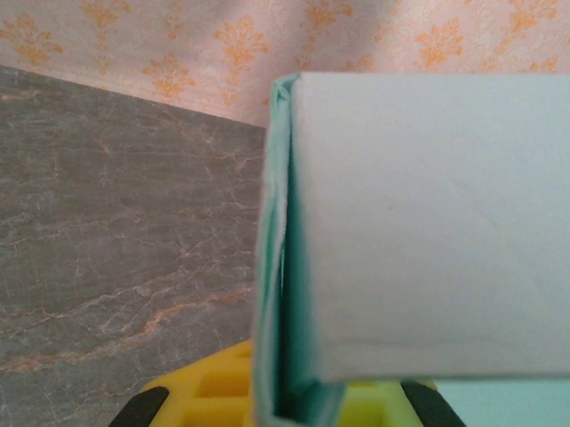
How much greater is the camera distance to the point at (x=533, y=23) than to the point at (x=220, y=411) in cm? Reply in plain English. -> 32.1 centimeters more distance.
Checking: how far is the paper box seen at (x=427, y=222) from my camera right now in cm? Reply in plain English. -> It's roughly 6.5 centimeters from the lens.
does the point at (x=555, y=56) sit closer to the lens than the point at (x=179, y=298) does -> No.
